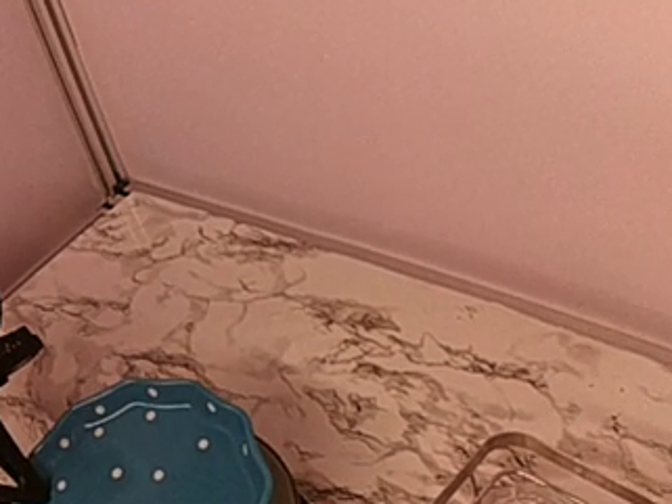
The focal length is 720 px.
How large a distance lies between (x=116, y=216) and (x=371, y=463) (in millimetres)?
493

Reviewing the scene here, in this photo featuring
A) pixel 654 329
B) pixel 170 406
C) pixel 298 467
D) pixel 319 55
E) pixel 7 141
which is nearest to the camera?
pixel 170 406

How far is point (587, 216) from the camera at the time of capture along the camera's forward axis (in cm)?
55.9

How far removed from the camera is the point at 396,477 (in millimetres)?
518

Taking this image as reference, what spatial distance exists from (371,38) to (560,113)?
0.550ft

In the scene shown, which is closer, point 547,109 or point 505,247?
point 547,109

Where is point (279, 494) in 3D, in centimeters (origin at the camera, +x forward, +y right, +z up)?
(44.8, -3.7, -15.7)

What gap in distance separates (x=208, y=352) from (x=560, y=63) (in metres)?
0.394

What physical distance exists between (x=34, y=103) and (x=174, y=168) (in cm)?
19.9

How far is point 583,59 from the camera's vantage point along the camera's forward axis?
480 millimetres

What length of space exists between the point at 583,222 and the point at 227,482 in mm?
344

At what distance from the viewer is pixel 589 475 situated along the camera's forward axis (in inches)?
19.13

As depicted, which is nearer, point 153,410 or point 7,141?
point 153,410

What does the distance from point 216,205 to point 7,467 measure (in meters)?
0.444

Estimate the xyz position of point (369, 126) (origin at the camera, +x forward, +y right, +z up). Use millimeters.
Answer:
(643, 30, 113)

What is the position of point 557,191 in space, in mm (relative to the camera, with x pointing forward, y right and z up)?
(562, 178, 51)

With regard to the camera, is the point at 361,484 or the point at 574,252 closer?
the point at 361,484

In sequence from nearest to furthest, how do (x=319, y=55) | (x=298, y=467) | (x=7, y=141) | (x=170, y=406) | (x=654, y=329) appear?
(x=170, y=406), (x=298, y=467), (x=654, y=329), (x=319, y=55), (x=7, y=141)

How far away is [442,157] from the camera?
24.29 inches

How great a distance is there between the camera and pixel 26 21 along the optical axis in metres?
0.797

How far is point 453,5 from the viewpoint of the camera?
518mm

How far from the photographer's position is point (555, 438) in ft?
1.705

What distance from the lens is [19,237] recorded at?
34.13 inches
